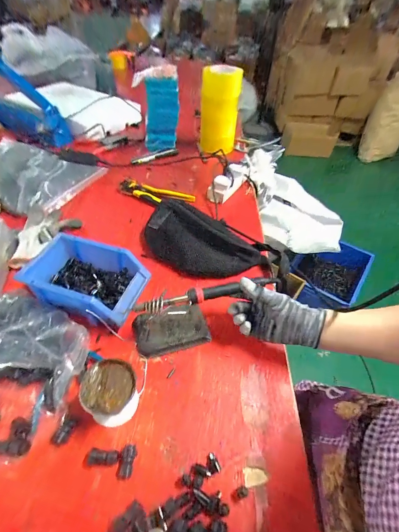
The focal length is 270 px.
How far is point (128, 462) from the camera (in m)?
0.32
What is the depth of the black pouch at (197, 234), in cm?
55.1
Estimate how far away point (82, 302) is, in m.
0.42
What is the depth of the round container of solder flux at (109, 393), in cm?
35.4
